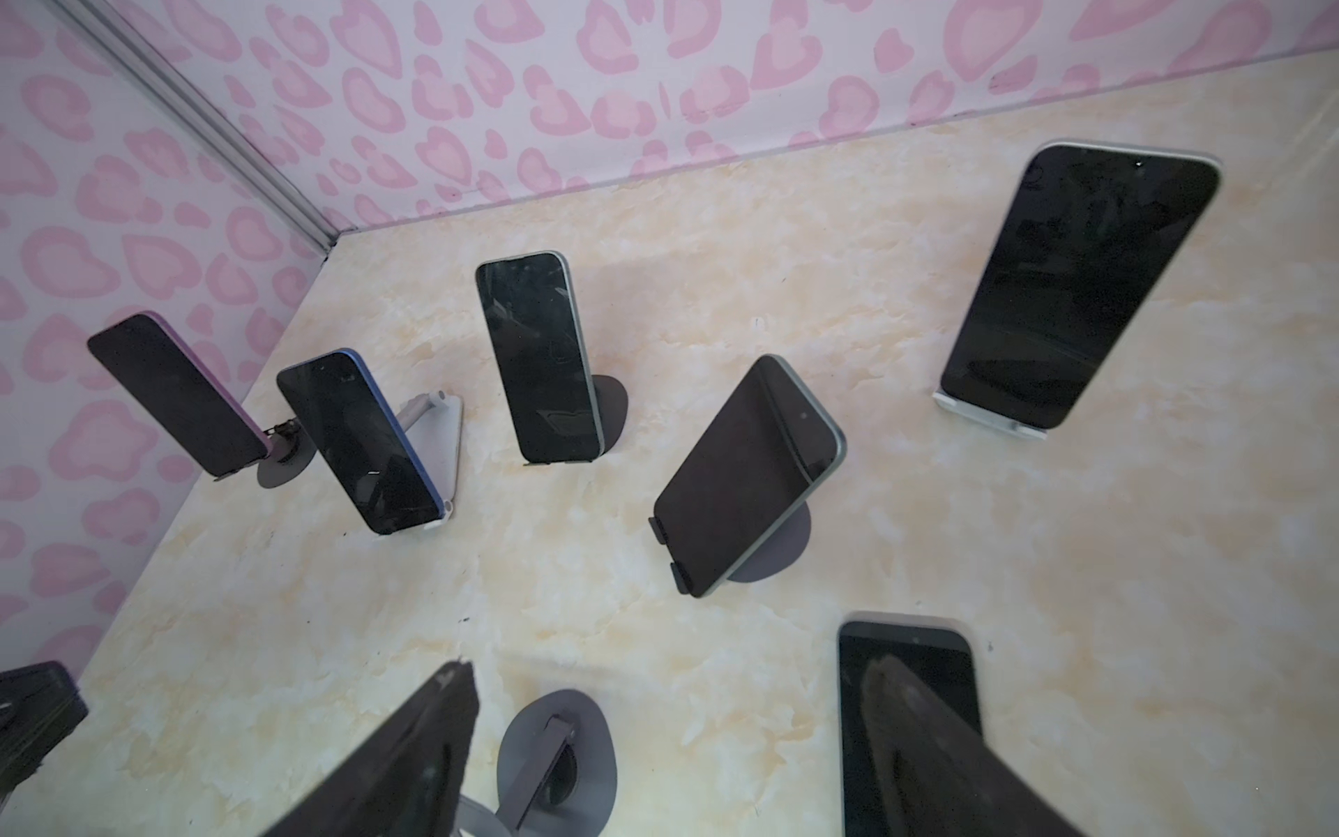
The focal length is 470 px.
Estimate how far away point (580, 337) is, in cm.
33.5
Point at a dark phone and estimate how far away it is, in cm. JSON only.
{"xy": [146, 356], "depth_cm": 40.9}
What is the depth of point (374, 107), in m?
0.57
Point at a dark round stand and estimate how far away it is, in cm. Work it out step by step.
Position in the image: (778, 553)
Opposite edges: (748, 583), (810, 520)
Span in pixels = sqrt((810 - 748)^2 + (583 - 520)^2) = 88 px
Actual span ≈ 5.9 cm
Depth = focal length * actual span / span in pixels = 470 * 5.9 / 88 = 31.5 cm
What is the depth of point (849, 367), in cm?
36.9
